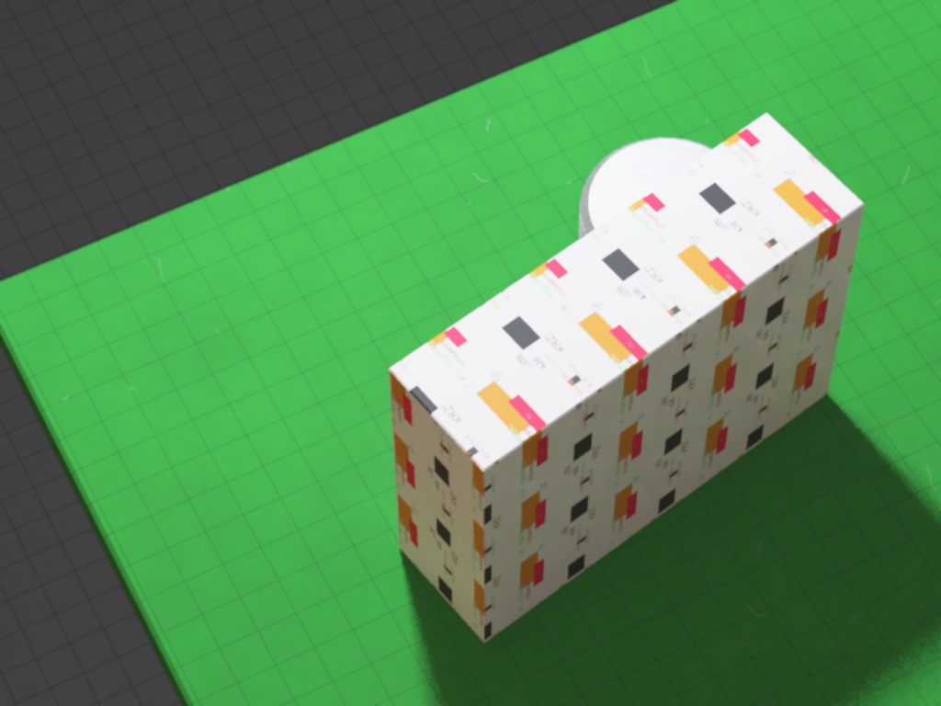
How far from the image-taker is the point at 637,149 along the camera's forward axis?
1377 millimetres

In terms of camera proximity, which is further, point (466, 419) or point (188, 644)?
point (188, 644)

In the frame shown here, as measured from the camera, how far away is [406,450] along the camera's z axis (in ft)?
3.967

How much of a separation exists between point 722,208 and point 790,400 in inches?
5.64

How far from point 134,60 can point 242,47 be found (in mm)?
98

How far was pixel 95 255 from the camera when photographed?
1388 millimetres

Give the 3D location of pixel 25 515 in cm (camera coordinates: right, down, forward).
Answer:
(-36.4, 13.3, 230.4)

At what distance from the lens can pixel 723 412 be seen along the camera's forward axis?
1.270 metres

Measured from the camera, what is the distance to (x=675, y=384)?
1211 millimetres

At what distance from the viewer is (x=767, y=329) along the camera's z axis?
1.236m

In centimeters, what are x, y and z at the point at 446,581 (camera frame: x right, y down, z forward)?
(-1.1, 10.3, 126.9)

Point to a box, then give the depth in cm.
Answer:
(620, 374), 116.5 cm

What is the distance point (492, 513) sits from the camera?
46.32 inches

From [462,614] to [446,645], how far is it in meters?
0.016

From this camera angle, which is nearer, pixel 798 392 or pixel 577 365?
pixel 577 365

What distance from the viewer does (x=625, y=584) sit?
129.0 centimetres

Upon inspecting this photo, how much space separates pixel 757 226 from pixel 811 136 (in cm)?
23.3

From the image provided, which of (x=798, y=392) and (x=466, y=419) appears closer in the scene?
(x=466, y=419)
